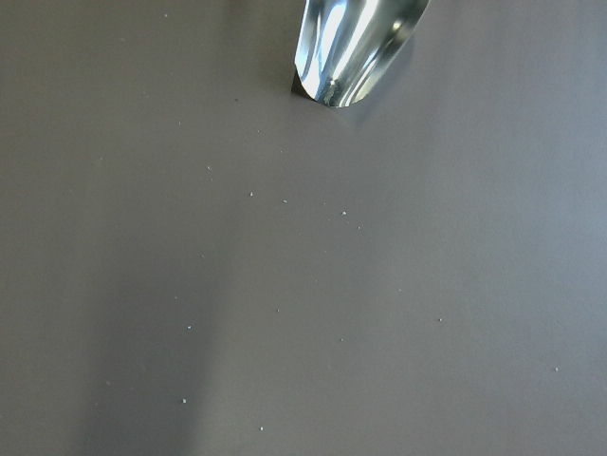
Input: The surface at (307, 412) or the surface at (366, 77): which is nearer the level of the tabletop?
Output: the surface at (307, 412)
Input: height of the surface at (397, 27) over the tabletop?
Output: 2.8 centimetres
